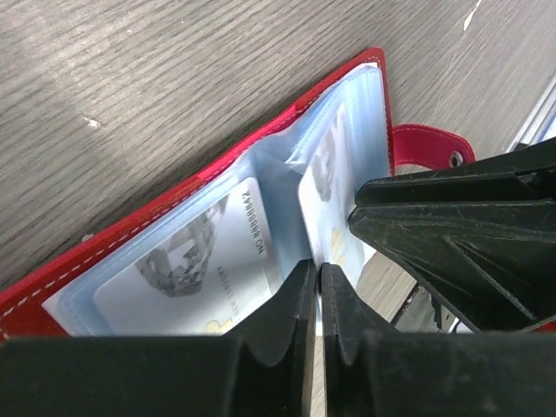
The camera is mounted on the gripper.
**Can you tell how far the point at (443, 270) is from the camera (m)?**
0.165m.

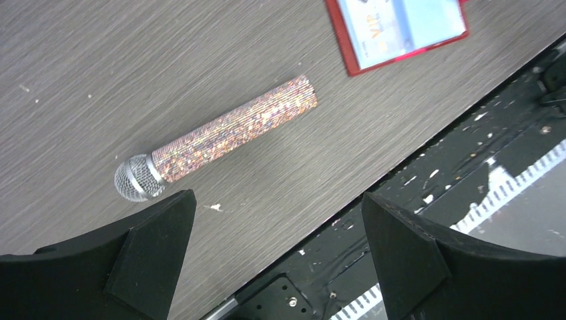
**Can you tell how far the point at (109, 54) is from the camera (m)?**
0.318m.

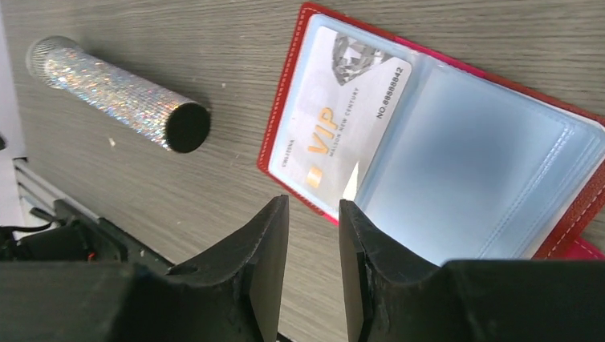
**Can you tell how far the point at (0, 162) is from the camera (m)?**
0.618m.

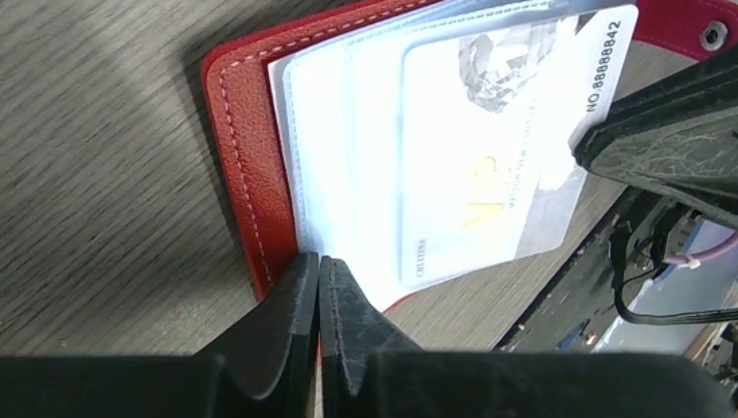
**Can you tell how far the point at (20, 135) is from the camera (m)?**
0.091m.

